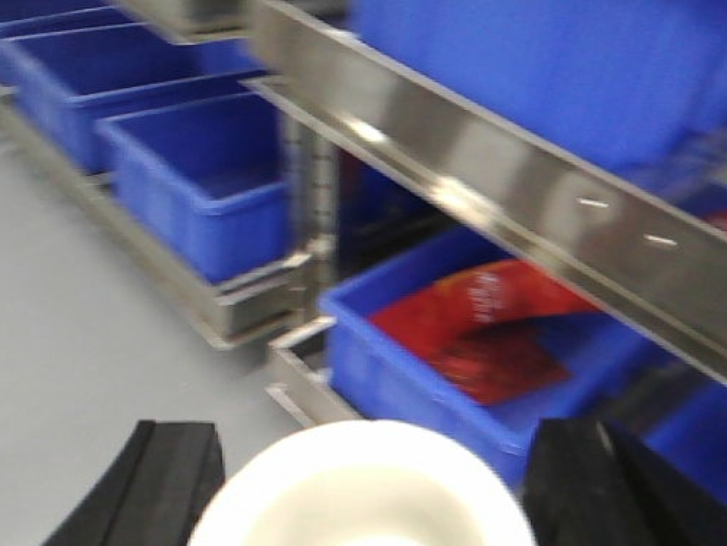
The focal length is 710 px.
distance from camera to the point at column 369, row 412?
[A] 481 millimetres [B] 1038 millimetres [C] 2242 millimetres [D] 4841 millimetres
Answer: B
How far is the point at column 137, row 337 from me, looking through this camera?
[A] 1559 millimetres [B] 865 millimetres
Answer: A
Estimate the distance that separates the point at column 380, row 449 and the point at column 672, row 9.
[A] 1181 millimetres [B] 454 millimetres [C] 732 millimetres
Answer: B
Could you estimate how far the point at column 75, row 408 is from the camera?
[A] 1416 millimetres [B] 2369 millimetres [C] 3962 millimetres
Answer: A
